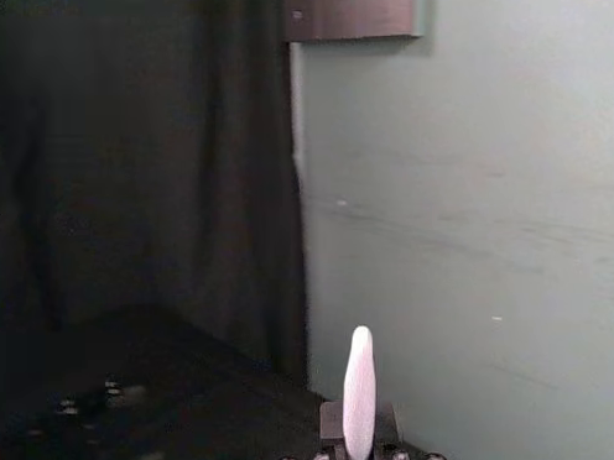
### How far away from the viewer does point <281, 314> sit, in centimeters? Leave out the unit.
105.4

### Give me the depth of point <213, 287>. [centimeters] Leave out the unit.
101.6

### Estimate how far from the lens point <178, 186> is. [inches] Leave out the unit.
36.1

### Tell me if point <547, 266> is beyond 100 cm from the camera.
no

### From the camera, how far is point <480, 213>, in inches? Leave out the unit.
30.2

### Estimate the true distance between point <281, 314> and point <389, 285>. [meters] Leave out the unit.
0.259

